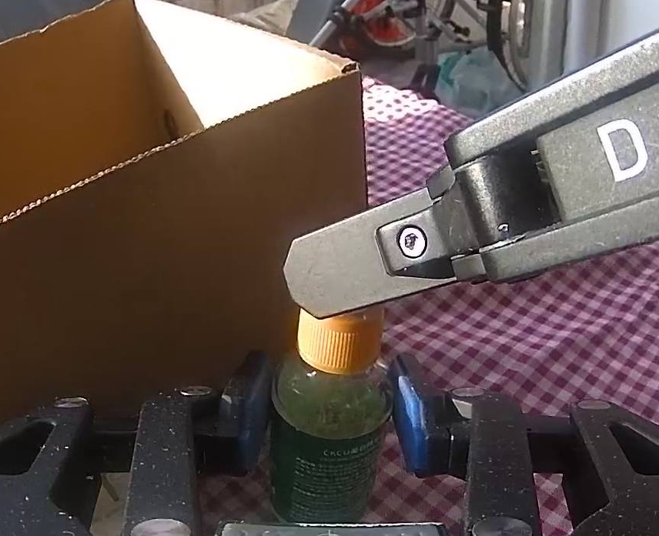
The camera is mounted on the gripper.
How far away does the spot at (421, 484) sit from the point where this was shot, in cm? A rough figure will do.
It's about 18 cm away.
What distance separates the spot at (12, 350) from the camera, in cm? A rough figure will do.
The camera is 15 cm from the spot at (12, 350).
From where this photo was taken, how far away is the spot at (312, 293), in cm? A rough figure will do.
11 cm, roughly.
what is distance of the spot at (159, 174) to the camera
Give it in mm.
The depth is 153 mm.
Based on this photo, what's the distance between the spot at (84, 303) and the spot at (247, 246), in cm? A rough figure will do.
Somewhere around 6 cm.
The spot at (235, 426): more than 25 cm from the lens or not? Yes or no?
no
